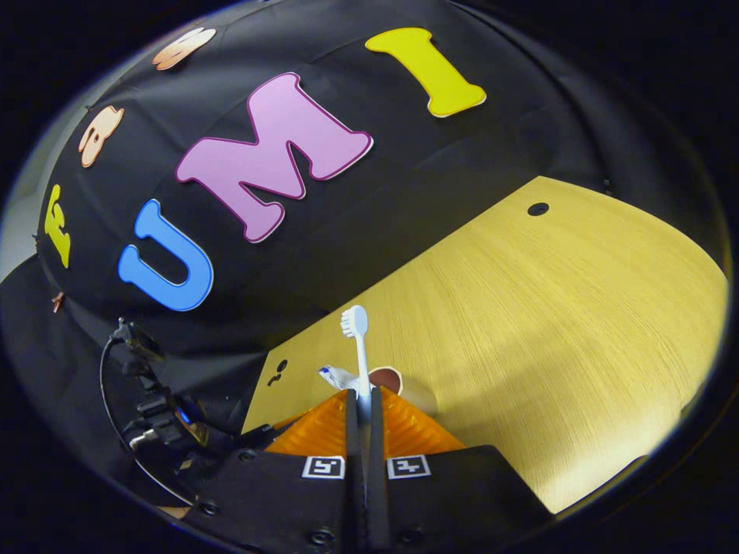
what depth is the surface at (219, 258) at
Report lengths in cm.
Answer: approx. 51.9 cm
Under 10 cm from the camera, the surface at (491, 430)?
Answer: no
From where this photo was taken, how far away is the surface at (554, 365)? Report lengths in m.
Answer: approx. 0.207 m
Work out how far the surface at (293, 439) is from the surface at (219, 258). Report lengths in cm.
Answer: approx. 56.7 cm
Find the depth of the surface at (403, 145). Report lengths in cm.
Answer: approx. 43.9 cm
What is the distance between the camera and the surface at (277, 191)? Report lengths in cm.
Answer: approx. 45.6 cm
